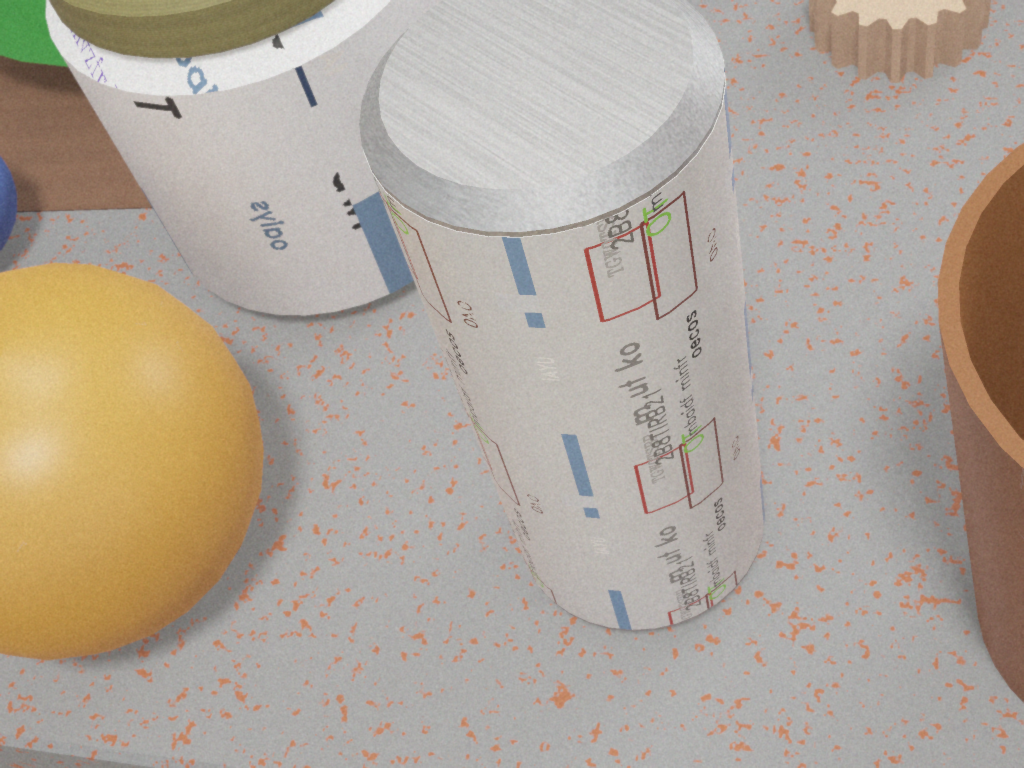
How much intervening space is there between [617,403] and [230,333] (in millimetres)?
166

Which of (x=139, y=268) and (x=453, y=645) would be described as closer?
(x=453, y=645)

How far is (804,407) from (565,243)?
142 millimetres

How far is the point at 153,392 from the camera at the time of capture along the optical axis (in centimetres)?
26.9

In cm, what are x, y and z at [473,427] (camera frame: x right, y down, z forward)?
(-0.7, 0.8, 25.2)

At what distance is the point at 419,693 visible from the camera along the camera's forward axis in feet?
0.964

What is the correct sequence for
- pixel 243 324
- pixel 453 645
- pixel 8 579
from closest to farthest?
pixel 8 579
pixel 453 645
pixel 243 324

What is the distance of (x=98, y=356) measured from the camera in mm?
268

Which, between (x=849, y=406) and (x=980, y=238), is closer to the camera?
(x=980, y=238)

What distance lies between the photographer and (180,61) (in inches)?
11.37

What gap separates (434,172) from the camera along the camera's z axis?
0.624 ft

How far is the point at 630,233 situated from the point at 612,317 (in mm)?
17

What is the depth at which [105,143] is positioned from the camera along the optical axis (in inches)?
16.17

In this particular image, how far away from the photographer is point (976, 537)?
0.234 m

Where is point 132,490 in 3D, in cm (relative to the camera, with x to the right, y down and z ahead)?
(-7.1, 2.0, 26.4)

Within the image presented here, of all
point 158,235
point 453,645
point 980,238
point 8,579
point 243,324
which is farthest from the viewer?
point 158,235

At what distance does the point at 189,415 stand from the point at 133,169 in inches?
3.29

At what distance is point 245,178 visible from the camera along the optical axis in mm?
310

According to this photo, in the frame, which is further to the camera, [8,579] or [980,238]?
[8,579]

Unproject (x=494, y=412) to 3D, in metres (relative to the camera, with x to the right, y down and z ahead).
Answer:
(-0.003, 0.005, 0.232)

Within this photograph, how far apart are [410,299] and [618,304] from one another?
16.0 centimetres

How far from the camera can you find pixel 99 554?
264mm

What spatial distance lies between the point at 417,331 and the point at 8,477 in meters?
0.119
